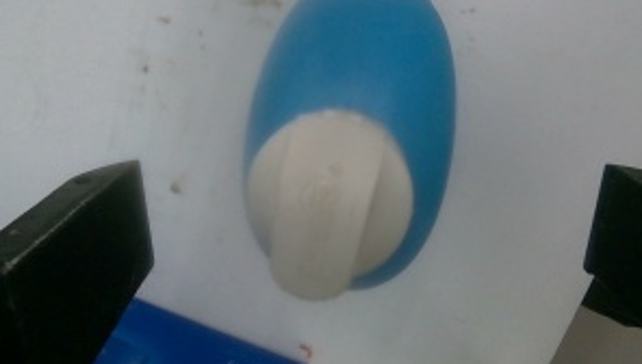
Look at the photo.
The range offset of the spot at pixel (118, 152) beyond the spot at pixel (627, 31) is 5.5 centimeters.
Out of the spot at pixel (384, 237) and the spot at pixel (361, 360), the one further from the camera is the spot at pixel (361, 360).
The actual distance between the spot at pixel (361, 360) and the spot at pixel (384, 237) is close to 24.3 centimeters.
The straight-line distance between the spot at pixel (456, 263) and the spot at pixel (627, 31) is 15.7 centimeters.
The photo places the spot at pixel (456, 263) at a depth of 28.4 centimeters.
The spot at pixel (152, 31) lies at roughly 27.5 centimeters from the camera.
